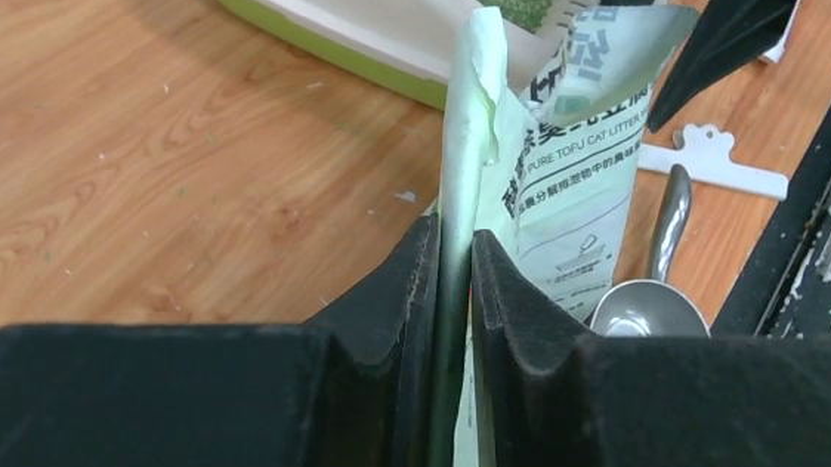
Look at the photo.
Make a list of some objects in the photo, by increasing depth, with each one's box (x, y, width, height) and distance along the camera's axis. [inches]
1. metal spoon: [590, 164, 120, 173]; 15.1 in
2. white plastic scraper: [639, 124, 149, 77]; 18.2 in

